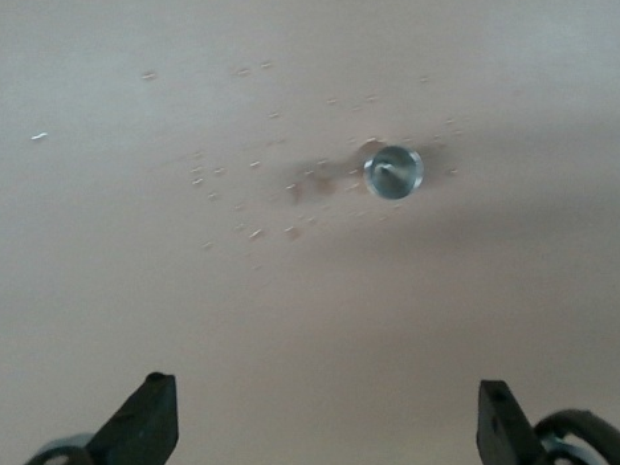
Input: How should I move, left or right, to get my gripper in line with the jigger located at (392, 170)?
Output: Right.
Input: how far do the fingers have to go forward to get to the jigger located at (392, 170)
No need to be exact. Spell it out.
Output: Two hundred ninety-four millimetres.
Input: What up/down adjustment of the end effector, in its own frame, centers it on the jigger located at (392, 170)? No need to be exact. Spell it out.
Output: Up by seventy-three millimetres.
